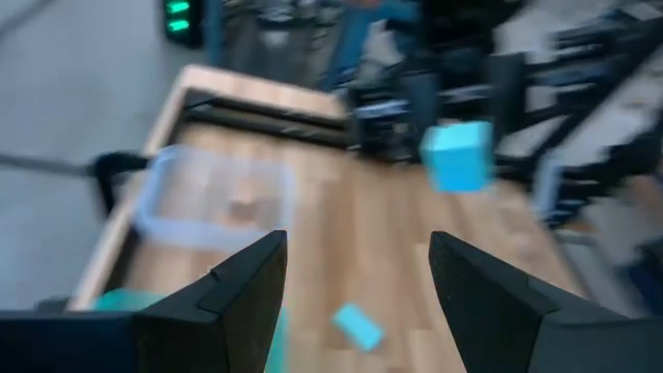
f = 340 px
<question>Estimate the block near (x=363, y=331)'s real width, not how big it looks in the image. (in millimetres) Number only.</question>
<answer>35</answer>
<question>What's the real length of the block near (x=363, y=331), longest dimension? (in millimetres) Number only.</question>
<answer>62</answer>
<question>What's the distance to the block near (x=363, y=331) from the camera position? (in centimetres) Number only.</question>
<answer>42.5</answer>
